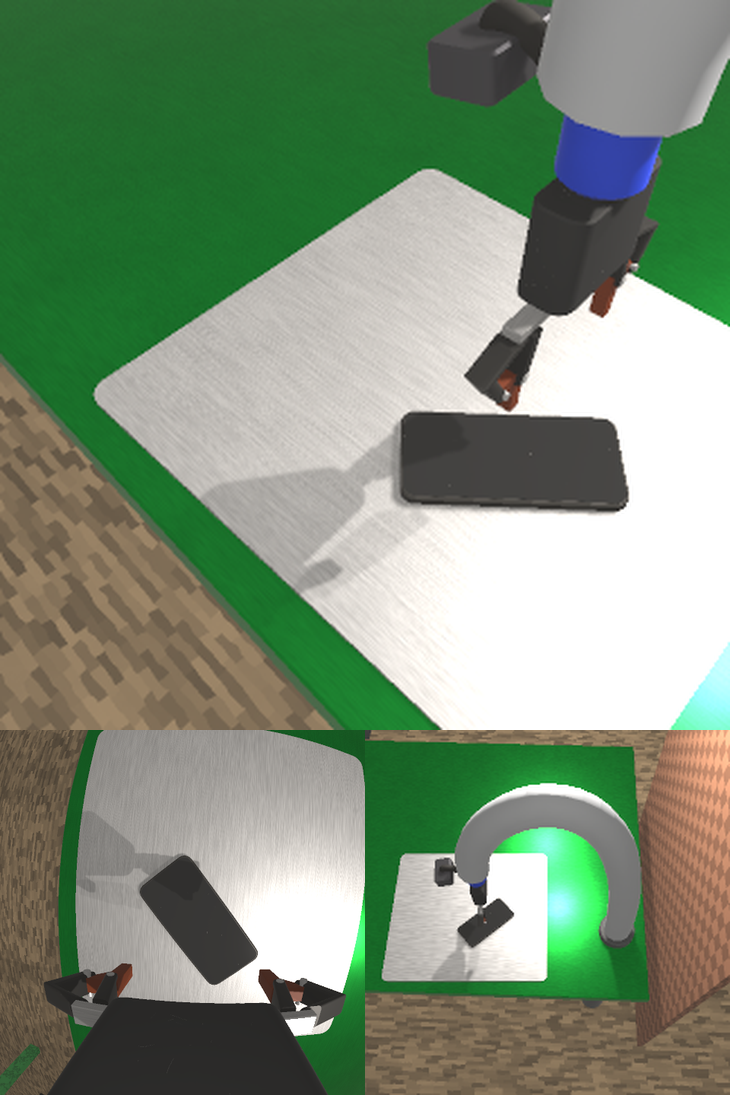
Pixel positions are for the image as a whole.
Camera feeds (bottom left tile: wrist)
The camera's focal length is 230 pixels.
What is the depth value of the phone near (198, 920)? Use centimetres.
Somewhere near 24.2 cm.
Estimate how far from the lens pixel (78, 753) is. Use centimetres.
Depth: 88.7 cm.
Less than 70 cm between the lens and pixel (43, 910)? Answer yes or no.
No.
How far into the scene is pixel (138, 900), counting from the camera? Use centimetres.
Around 25.4 cm.
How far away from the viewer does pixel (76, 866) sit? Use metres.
Estimated at 0.259 m.
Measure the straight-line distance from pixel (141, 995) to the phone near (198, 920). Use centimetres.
They're about 12.5 cm apart.
